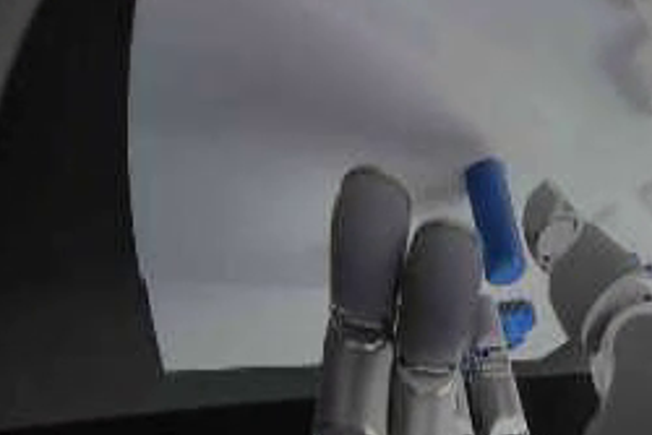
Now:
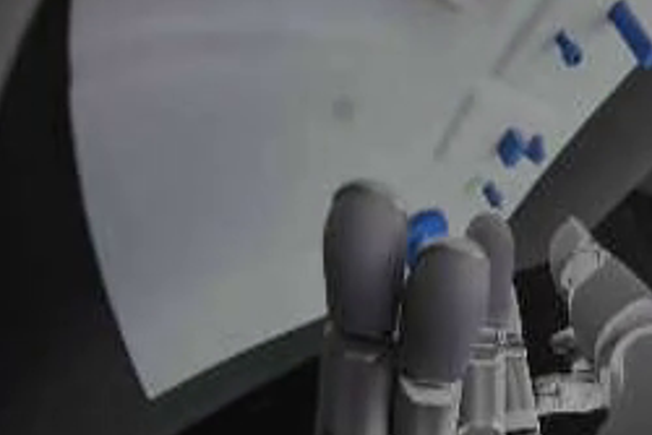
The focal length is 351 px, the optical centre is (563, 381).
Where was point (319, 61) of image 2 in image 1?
[481, 100]
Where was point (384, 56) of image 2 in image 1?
[551, 130]
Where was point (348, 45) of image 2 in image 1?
[519, 99]
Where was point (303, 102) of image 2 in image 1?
[445, 141]
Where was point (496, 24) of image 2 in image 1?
out of view
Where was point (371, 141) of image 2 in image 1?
hidden
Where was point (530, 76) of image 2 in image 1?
out of view
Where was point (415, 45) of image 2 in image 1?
[586, 134]
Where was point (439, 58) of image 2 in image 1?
[600, 158]
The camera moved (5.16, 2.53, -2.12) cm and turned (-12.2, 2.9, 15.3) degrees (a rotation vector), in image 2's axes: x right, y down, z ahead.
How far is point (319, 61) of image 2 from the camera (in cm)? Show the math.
Match in image 1: (481, 100)
Lens distortion: too large to triangulate
Estimated depth ≈ 10.8 cm
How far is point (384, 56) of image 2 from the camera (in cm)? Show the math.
Match in image 1: (551, 130)
Lens distortion: too large to triangulate
Estimated depth ≈ 13.1 cm
